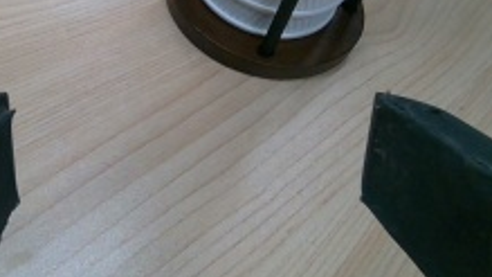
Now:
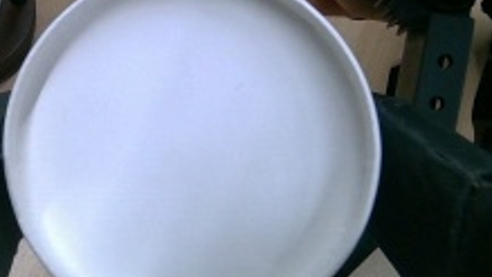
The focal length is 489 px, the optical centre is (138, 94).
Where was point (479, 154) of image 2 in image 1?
on the gripper
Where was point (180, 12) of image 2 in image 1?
out of view
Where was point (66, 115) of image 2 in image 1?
out of view
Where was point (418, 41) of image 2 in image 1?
out of view
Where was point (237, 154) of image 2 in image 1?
out of view
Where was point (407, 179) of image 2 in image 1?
on the gripper
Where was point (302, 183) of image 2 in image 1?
out of view
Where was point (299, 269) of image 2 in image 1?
out of view
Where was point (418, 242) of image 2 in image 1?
on the gripper
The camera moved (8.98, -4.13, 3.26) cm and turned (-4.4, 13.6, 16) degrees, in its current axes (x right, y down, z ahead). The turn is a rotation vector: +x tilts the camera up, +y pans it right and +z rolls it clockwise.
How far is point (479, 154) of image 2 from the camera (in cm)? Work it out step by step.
Same point in image 1: it moves with the camera, so can't triangulate
Depth: about 7.3 cm
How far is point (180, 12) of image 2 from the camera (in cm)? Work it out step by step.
Same point in image 1: out of view, so can't triangulate
Depth: about 7.6 cm
